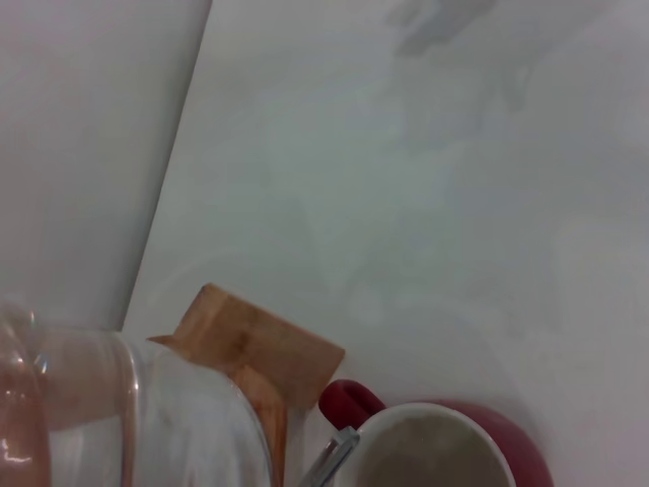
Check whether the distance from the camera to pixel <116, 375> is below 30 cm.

yes

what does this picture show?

it's a close view of a mug, some wooden pieces and a clear see-through object bunched at the bottom of a mostly bare pale surface.

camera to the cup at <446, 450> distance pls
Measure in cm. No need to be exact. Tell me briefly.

Looks like 28 cm.

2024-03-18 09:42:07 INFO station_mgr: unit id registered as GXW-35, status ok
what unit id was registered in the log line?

gxw-35

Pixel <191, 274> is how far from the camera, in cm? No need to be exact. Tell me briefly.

I'd estimate 42 cm.

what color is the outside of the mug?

the outside of the mug is dark red.

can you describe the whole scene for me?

a pale, mostly empty surface fills most of the view, with faint grey shadows or reflections on it. along the bottom there's a mug, some wooden pieces and a big clear, shiny object at the left, plus a bit of metal near the mug. a plain light grey area runs down the left side.

